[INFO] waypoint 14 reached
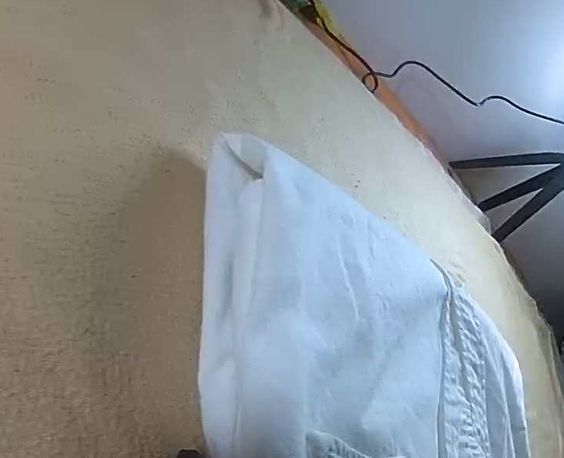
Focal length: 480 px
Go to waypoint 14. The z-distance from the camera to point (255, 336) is 5 in.
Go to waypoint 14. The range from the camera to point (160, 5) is 8 in.
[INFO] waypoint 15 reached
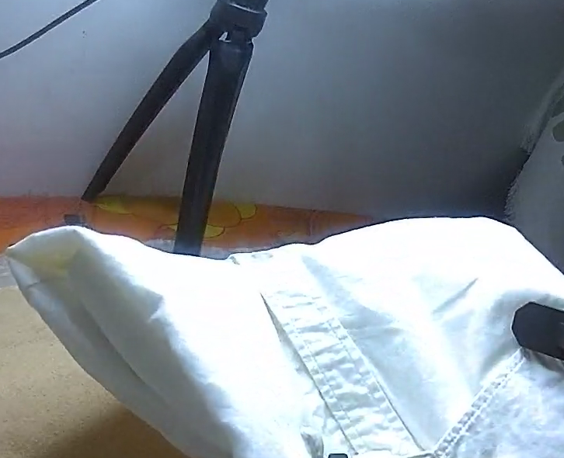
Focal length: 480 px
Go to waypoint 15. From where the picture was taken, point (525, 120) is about 23 in away.
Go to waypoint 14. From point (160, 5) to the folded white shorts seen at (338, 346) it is 7 in.
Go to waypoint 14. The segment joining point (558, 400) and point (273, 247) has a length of 26 in.
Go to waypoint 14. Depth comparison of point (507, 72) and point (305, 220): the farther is point (507, 72).
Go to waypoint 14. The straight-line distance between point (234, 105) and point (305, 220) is 4 in.
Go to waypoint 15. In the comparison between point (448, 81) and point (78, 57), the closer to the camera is point (78, 57).
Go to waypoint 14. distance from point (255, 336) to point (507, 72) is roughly 20 in
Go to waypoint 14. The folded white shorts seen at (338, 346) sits 5 in from the camera.
